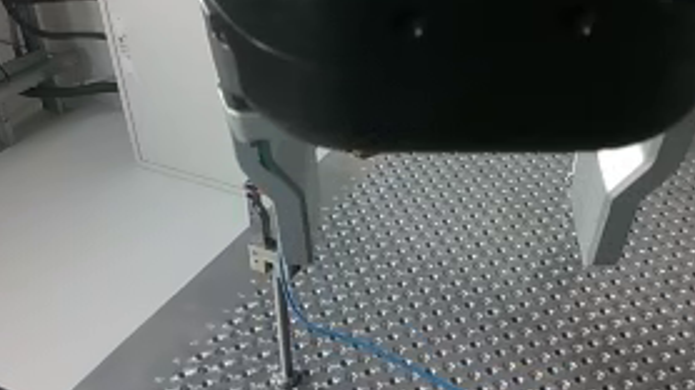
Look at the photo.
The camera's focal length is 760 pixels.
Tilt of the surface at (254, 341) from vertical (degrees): 90
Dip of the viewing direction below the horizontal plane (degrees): 34
